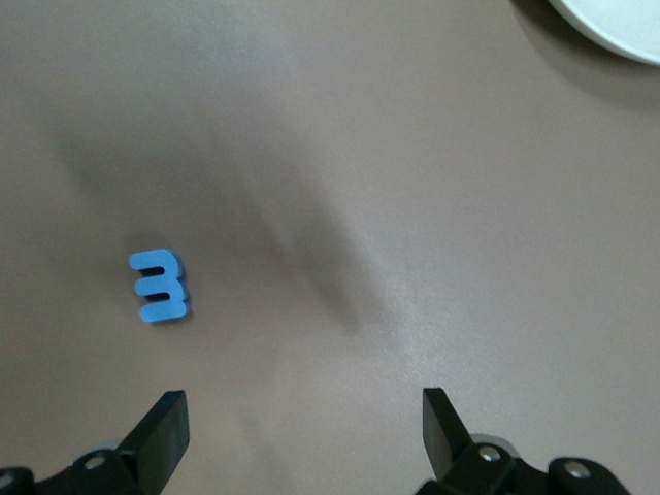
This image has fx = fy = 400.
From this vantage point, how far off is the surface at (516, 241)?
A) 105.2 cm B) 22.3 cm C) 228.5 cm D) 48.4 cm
B)
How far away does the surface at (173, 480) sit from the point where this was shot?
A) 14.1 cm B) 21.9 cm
B)
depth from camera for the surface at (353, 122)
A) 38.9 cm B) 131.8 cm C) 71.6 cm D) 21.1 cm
D)
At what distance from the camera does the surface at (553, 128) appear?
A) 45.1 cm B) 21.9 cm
B)
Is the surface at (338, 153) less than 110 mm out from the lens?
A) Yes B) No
B)
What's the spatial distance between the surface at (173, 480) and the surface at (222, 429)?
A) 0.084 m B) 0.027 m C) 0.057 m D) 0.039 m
D)
